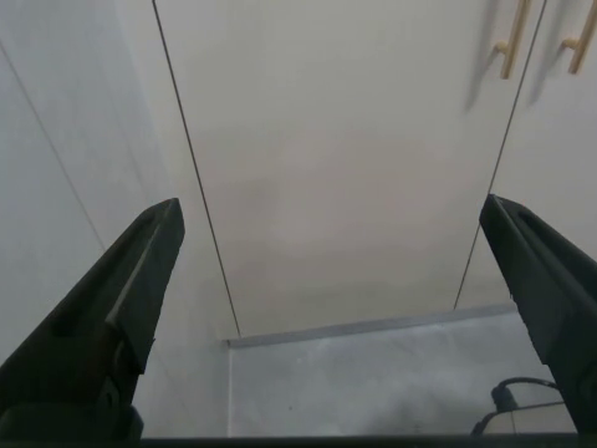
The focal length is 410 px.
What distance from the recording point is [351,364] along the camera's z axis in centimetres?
73.0

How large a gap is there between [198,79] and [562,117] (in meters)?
0.414

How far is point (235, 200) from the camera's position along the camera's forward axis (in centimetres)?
53.7

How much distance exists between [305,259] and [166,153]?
25.0 cm

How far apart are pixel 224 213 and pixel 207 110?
0.148 m

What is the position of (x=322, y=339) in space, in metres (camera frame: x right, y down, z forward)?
(0.047, 0.218, 0.765)

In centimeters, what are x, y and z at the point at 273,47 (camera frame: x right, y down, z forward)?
(-2.6, -17.9, 41.3)

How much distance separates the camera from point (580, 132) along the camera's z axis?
18.53 inches

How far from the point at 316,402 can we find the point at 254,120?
1.587 ft

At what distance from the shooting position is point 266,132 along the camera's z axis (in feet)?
1.555

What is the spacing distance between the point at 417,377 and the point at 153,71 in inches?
24.84

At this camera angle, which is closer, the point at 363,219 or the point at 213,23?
the point at 213,23

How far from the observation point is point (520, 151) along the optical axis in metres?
0.496

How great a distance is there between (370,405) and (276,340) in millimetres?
200

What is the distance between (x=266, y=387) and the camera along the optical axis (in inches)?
27.64

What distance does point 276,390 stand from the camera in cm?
69.9

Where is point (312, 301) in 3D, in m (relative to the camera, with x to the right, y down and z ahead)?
(0.025, 0.132, 0.686)

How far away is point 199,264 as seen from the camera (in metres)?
0.599

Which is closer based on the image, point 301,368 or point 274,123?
point 274,123

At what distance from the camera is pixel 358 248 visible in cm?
61.3

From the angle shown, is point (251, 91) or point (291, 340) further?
point (291, 340)
